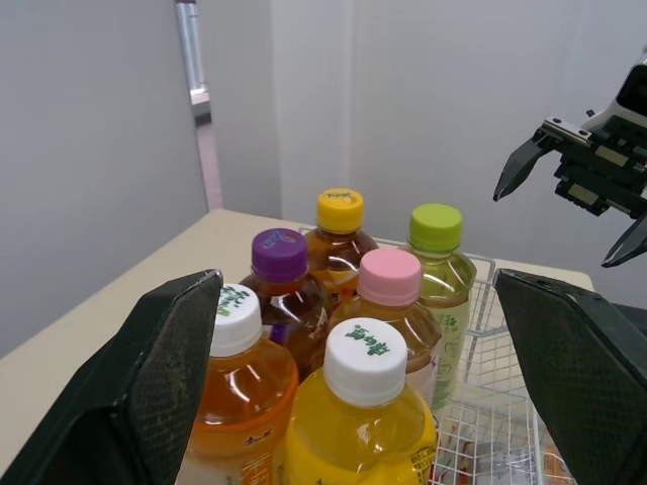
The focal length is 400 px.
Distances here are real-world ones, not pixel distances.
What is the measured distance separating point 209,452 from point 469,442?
28.5cm

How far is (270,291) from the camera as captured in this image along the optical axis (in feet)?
0.737

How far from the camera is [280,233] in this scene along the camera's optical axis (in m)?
0.225

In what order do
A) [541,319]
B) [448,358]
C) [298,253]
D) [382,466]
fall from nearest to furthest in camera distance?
[541,319]
[382,466]
[298,253]
[448,358]

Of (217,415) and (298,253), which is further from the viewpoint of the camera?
(298,253)

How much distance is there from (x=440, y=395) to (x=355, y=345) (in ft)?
0.673

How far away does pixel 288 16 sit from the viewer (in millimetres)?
843

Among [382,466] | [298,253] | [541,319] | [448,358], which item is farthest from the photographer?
[448,358]

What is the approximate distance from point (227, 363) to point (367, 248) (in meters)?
0.137

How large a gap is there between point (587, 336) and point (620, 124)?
0.795 ft

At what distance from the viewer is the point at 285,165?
38.04 inches

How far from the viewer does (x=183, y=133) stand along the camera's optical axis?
2.894 feet

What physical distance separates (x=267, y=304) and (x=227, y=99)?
0.801 metres

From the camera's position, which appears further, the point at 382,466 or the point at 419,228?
the point at 419,228

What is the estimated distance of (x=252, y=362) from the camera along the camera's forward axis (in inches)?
6.99

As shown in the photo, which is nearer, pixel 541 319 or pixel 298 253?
pixel 541 319

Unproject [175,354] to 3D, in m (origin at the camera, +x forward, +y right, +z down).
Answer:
(0.071, -0.027, 0.020)

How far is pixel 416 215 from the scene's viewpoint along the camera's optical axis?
0.274 metres

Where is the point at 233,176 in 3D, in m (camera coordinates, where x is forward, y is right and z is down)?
(1.004, -0.237, -0.170)

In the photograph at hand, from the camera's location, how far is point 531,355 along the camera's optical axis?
0.084 m

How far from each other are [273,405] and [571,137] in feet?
0.790

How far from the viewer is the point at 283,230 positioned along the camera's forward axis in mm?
229

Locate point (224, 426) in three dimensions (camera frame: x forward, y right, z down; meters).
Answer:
(0.168, -0.043, 0.078)
